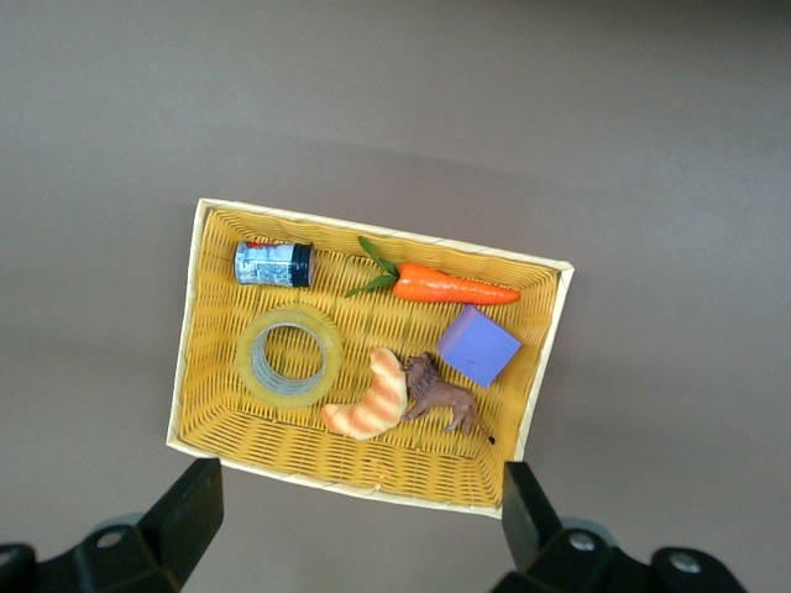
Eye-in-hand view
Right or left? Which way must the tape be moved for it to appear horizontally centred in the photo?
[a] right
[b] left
[a] right
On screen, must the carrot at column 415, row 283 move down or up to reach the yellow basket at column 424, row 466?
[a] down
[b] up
[a] down
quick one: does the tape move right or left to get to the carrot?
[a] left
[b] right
[b] right
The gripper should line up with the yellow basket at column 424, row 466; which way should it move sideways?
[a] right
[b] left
[a] right
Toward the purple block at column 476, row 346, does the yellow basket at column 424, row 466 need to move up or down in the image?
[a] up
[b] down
[a] up
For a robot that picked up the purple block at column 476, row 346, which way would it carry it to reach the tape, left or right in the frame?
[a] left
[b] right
[a] left
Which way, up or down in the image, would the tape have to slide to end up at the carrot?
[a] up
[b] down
[a] up
